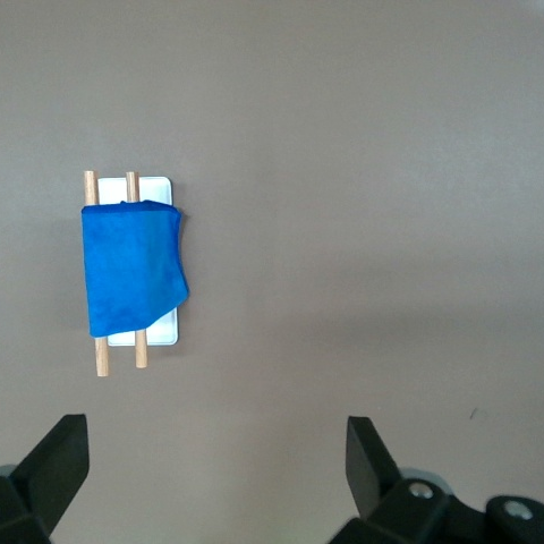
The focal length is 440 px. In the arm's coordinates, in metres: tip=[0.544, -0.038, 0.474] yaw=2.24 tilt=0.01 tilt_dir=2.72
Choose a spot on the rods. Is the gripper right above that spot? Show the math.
Rods: pixel (90, 185)
Spot straight below the gripper: (236, 291)
Offset right in the image ~ -0.158 m
Offset up in the image ~ 0.140 m
Image right, in the arm's axes = (cos(yaw), sin(yaw)) = (cos(2.24), sin(2.24)) = (-0.620, 0.784)
Image up, in the arm's axes = (-sin(yaw), cos(yaw)) = (-0.784, -0.620)
Move = offset right * image right + offset up * image up = -0.158 * (-0.620, 0.784) + 0.140 * (-0.784, -0.620) = (-0.012, -0.211) m
Target = tip + move = (0.544, -0.038) + (-0.012, -0.211) = (0.532, -0.249) m
Length of the move = sqrt((-0.012)**2 + (-0.211)**2) = 0.211 m
Lined up (within 0.02 m)? 0.211 >= 0.02, so no
